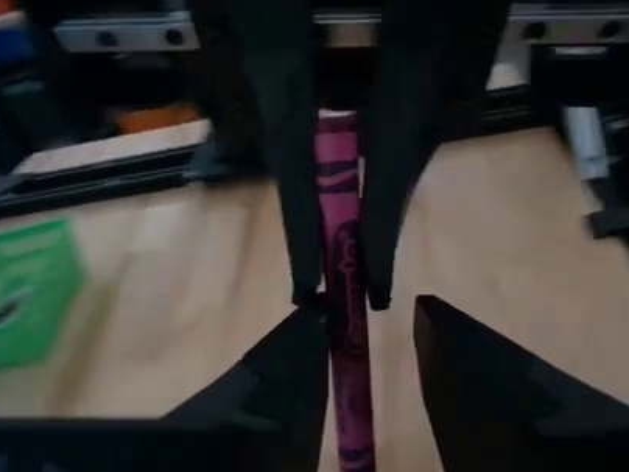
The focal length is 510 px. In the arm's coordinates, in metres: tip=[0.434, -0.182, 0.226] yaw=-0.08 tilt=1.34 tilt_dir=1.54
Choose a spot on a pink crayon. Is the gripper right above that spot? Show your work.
Pink crayon: pixel (337, 144)
Going straight down, the gripper lands at: (382, 321)
Error right in the image ~ -0.004 m
Error up in the image ~ 0.026 m
Image right, in the arm's axes = (cos(yaw), sin(yaw)) = (cos(-0.08), sin(-0.08)) = (0.997, -0.080)
Image up, in the arm's axes = (-sin(yaw), cos(yaw)) = (0.080, 0.997)
Move = error right * image right + error up * image up = -0.004 * (0.997, -0.080) + 0.026 * (0.080, 0.997) = (-0.002, 0.026) m
Target = tip + move = (0.434, -0.182) + (-0.002, 0.026) = (0.432, -0.156) m
Length of the move = sqrt((-0.002)**2 + 0.026**2) = 0.026 m
Lined up (within 0.02 m)? 0.026 >= 0.02, so no
